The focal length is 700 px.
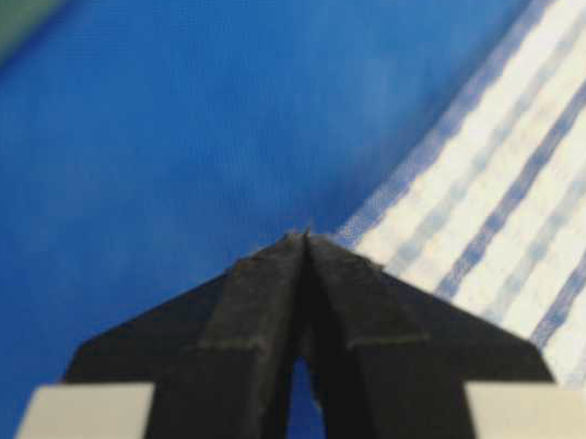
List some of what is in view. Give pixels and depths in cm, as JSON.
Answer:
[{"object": "towel", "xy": [512, 189], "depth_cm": 20.2}]

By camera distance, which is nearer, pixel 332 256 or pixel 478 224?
pixel 332 256

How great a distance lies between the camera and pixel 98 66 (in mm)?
214

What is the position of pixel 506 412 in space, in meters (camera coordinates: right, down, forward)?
(0.021, 0.019, 0.070)

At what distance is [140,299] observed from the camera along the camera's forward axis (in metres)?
0.192

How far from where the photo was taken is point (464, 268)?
194 millimetres

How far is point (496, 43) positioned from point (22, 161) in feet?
0.486

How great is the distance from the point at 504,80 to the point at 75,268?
138 mm

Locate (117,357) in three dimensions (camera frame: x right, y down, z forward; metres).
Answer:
(-0.020, 0.016, 0.080)

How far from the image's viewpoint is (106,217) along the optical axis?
0.652 feet

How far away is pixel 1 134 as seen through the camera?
0.206 metres

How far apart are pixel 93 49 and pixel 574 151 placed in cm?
14.9

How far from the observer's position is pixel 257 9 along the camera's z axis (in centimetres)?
22.0

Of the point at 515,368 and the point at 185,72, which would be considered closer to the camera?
the point at 515,368

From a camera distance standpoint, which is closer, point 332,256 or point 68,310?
point 332,256

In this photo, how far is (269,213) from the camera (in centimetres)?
19.9

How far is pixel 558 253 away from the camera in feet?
0.646

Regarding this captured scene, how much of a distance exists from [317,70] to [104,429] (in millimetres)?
162
